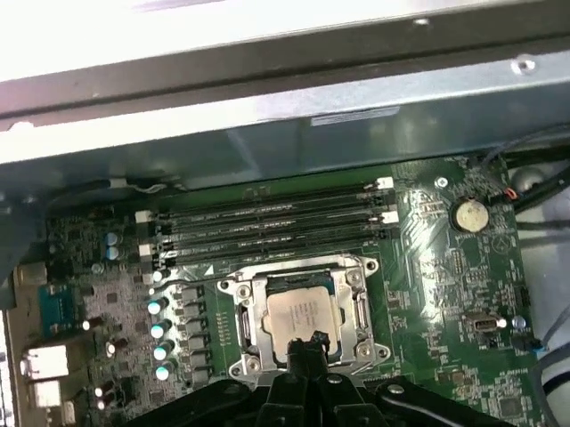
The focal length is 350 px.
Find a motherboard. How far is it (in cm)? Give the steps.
Position in the image: (191, 288)
Opposite edges: (42, 332), (525, 288)
Size in pixels = sqrt((525 - 42)**2 + (332 - 288)**2) = 485 px
Real size ~ 30.6 cm
Depth = focal length * real size / size in pixels = 350 * 30.6 / 485 = 22.1 cm
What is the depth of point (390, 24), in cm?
7.8
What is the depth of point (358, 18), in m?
0.08
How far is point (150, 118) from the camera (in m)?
0.08
